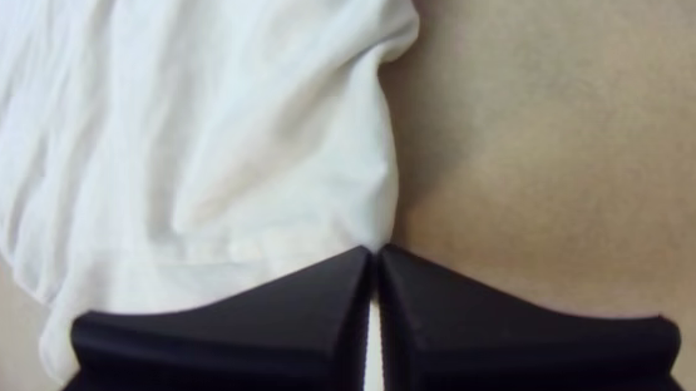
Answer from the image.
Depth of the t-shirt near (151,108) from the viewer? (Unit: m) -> roughly 0.151 m
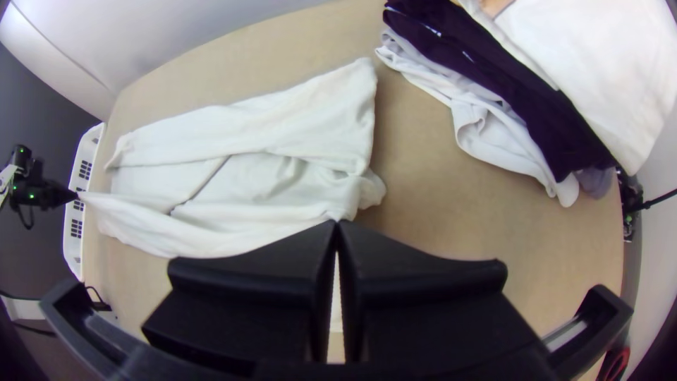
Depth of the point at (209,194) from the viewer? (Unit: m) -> roughly 0.301 m
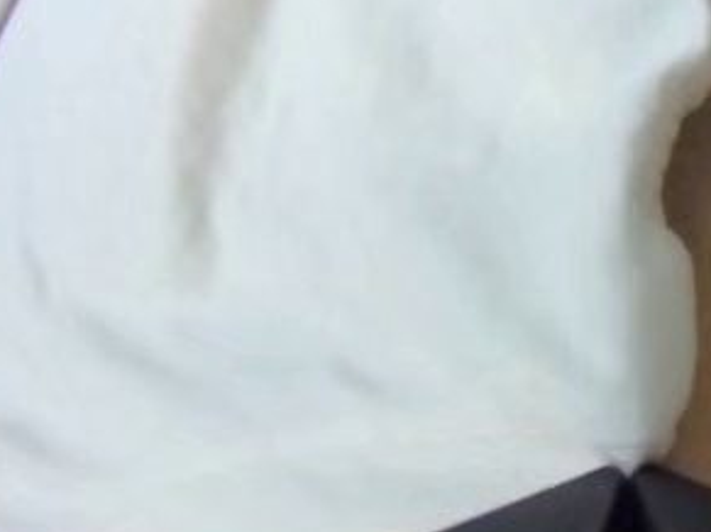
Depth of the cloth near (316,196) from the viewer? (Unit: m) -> roughly 0.180 m
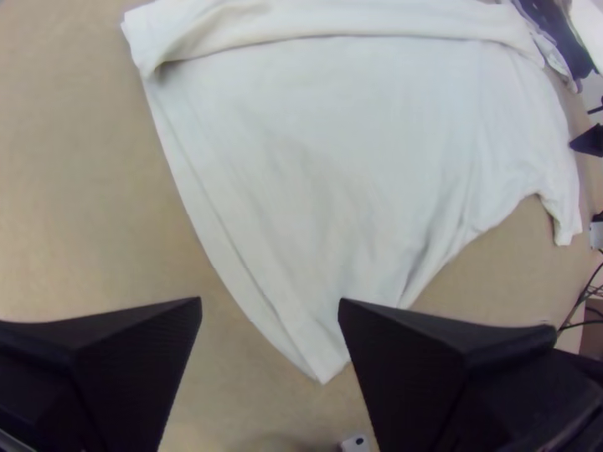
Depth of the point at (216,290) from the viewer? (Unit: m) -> roughly 0.194 m
